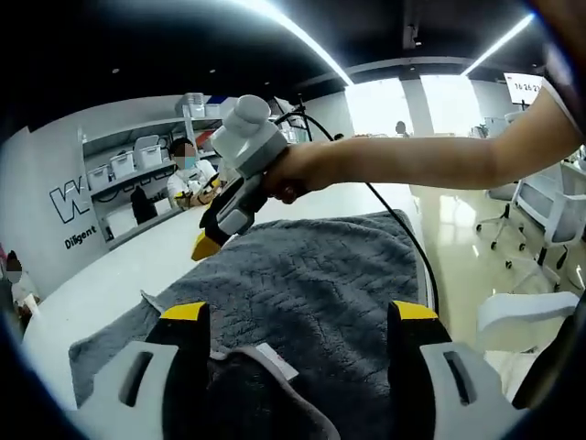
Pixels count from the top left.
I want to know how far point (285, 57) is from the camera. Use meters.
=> around 2.570 m
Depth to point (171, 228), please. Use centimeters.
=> around 69.4 cm
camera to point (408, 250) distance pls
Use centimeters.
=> around 19.6 cm
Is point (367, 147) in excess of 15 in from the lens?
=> no
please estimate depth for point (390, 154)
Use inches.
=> around 6.4 in
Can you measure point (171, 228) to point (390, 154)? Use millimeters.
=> around 821 mm
